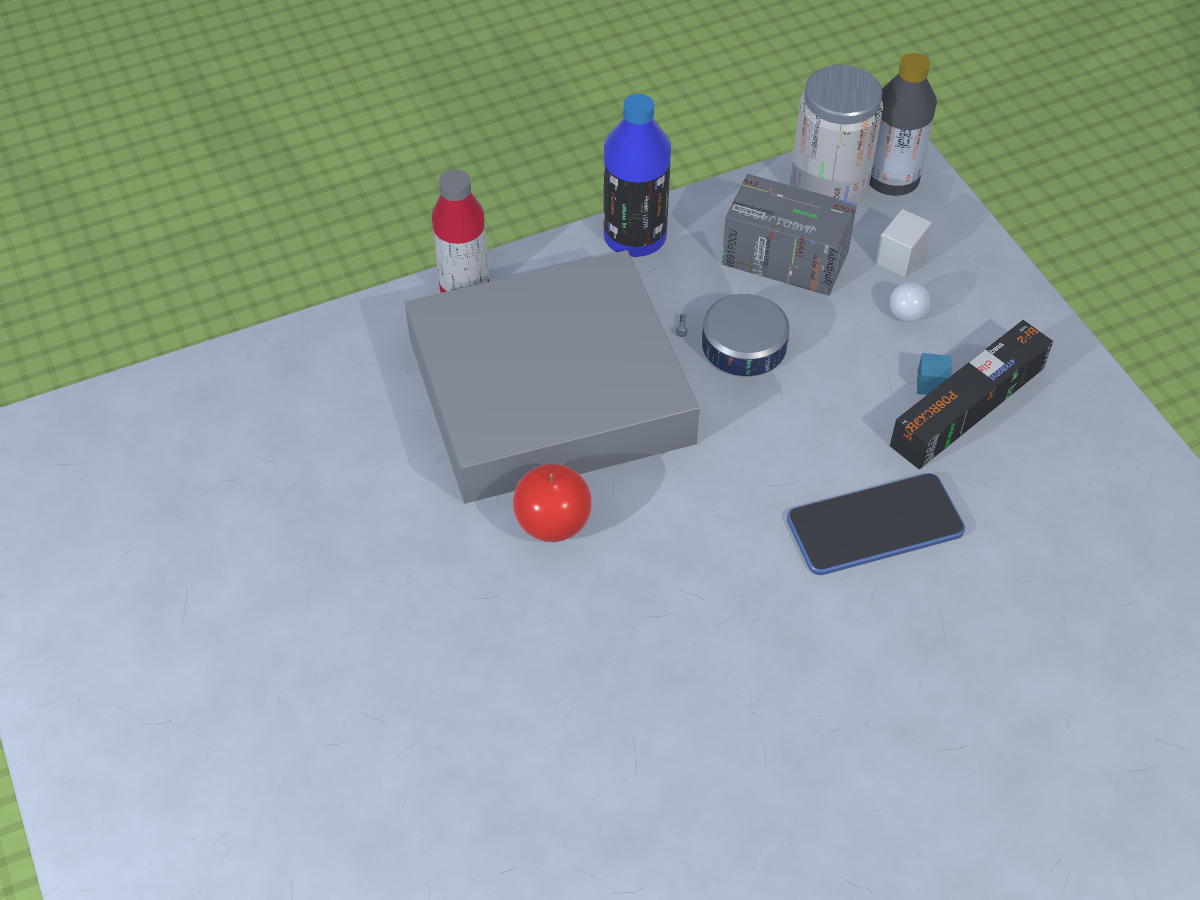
1. What is the depth value of the box @ x=970, y=394?
154 centimetres.
2. Please give distance of the bottle @ x=904, y=128 from the spot at pixel x=865, y=499.
42 centimetres.
3. Would you say the bottle @ x=904, y=128 lies more than 100 centimetres from where the camera is? Write 1 for yes and 0 for no.
1
